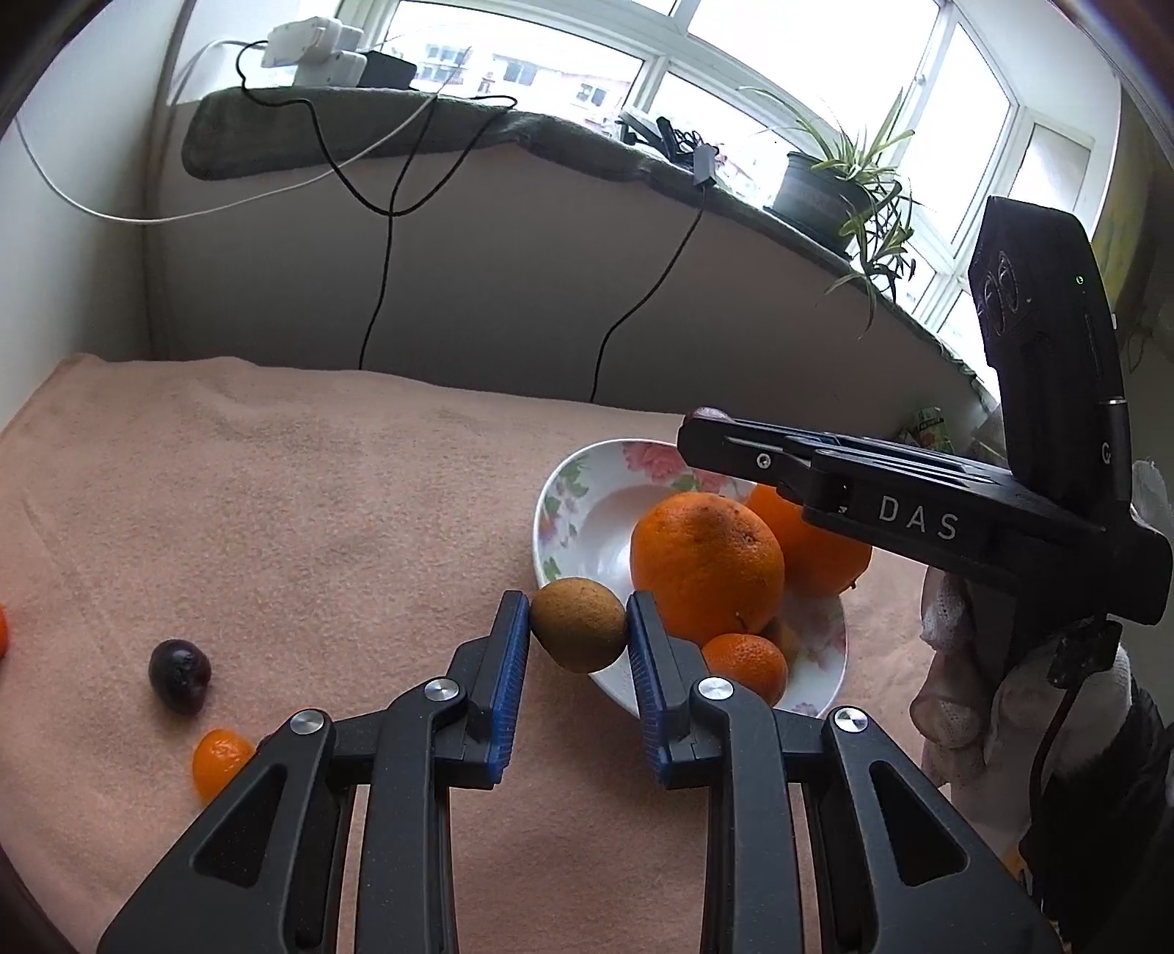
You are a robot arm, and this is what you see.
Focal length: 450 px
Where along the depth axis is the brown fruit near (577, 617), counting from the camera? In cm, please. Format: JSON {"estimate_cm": 10.9}
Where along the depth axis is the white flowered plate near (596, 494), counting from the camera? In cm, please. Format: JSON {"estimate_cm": 23.0}
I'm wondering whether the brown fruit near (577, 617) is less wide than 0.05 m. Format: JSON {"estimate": true}
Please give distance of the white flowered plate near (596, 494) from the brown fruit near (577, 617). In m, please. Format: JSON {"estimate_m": 0.124}
